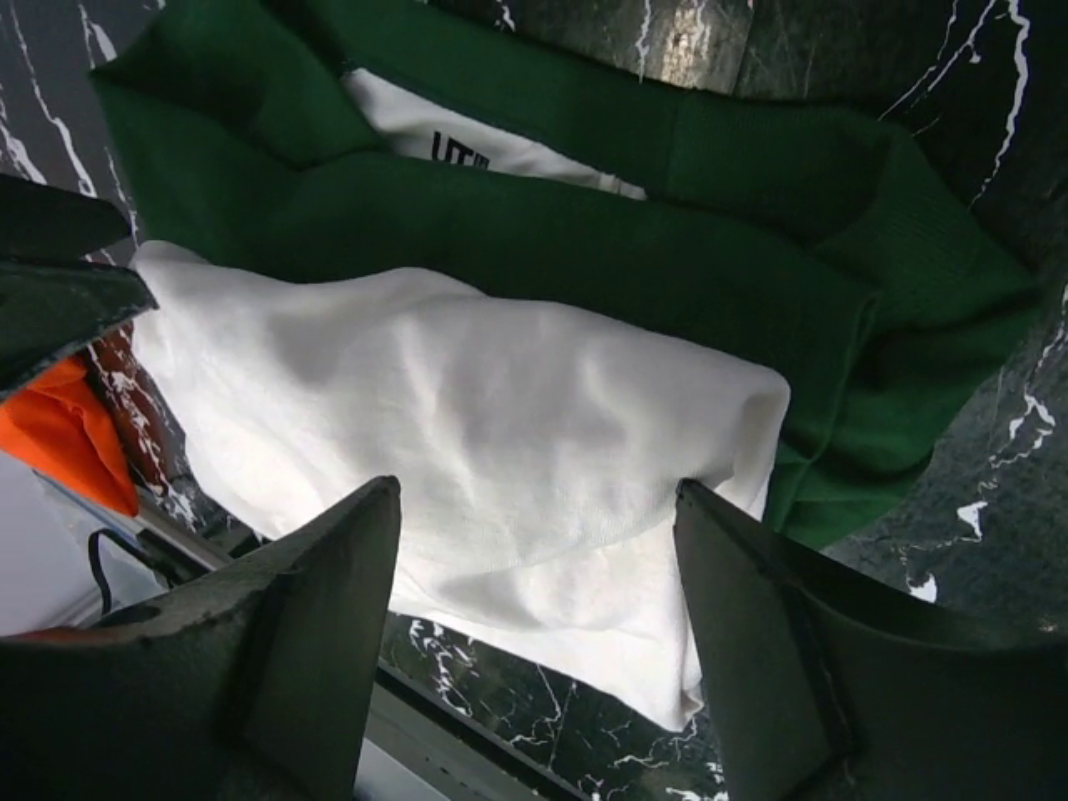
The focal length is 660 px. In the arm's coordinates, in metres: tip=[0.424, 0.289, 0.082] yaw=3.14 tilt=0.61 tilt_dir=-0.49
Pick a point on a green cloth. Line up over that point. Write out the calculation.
Green cloth: pixel (798, 242)
Spot straight below the gripper: (541, 483)
Offset right in the image ≈ 0.036 m
Offset up in the image ≈ 0.046 m
Image right, in the arm's axes = (cos(yaw), sin(yaw)) = (cos(3.14), sin(3.14)) = (-1.000, 0.002)
Image up, in the arm's axes = (-sin(yaw), cos(yaw)) = (-0.002, -1.000)
Move = offset right × image right + offset up × image up = 0.036 × (-1.000, 0.002) + 0.046 × (-0.002, -1.000) = (-0.036, -0.046) m
New position = tip + move = (0.424, 0.289) + (-0.036, -0.046) = (0.388, 0.243) m
Distance to move = √((-0.036)² + (-0.046)²) = 0.058 m
Lined up to begin with (within 0.02 m)? 0.058 ≥ 0.02, so no
